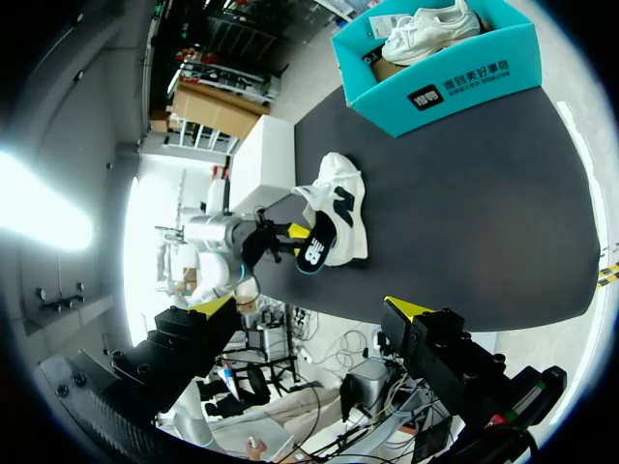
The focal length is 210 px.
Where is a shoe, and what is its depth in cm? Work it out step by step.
Pixel: (336, 193)
Edges: (302, 214), (360, 210)
Apparent size = √((360 - 302)² + (214 - 210)²) = 58 px
Actual size ≈ 13.5 cm
Depth = focal length · actual size / apparent size = 210 · 13.5 / 58 = 48.9 cm
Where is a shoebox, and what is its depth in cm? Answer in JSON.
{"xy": [458, 89], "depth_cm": 21.8}
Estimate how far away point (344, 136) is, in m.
0.539
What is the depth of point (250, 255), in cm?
42.1
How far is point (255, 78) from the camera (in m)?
2.849
